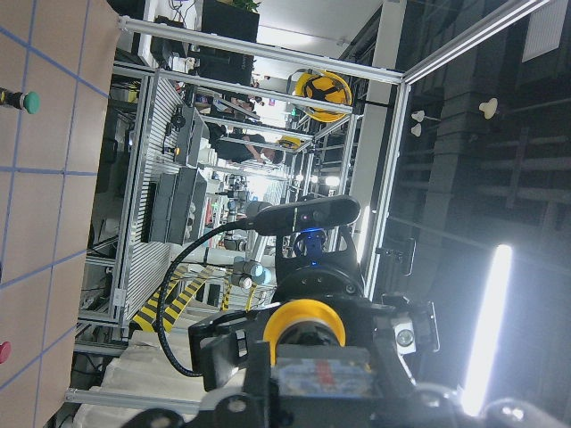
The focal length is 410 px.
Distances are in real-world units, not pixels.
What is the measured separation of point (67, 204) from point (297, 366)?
44.14 inches

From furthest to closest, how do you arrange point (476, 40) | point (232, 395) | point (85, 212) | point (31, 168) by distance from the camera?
point (85, 212), point (476, 40), point (31, 168), point (232, 395)

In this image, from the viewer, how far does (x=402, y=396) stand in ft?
0.36

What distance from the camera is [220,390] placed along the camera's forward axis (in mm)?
116

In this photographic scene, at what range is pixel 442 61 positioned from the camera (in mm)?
1103

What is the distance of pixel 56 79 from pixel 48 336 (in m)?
0.67

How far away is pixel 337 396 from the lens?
0.12 meters

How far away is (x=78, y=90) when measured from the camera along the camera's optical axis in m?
1.04

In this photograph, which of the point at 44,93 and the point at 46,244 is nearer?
the point at 44,93

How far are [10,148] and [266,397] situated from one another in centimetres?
87.4

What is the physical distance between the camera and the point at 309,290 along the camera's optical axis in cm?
29.8

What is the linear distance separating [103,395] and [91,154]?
774 millimetres

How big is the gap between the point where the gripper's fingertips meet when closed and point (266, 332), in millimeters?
44

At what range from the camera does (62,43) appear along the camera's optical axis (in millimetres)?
917

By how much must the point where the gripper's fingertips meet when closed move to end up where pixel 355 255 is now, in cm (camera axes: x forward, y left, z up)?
(16.0, -4.0, 2.7)

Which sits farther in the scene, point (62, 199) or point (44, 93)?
point (62, 199)

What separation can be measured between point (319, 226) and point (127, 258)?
5.503 feet

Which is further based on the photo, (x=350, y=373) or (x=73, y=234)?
(x=73, y=234)

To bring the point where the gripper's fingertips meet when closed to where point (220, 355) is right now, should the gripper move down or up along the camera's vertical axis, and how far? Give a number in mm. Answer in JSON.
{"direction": "down", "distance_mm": 26}

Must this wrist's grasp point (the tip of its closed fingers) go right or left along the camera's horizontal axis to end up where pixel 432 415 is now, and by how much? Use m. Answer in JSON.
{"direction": "right", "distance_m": 0.024}

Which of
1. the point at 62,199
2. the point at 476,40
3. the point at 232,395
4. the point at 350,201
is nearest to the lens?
the point at 232,395

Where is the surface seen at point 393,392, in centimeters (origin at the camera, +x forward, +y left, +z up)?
(11.2, -2.9, -4.8)

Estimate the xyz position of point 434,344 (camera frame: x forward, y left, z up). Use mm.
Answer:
(229, -81, -71)

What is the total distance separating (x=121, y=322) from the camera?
1868 mm

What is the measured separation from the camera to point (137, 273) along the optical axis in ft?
6.76

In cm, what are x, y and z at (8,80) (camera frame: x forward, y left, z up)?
(74.6, 50.6, 24.5)

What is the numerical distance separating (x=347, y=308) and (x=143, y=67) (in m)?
1.86
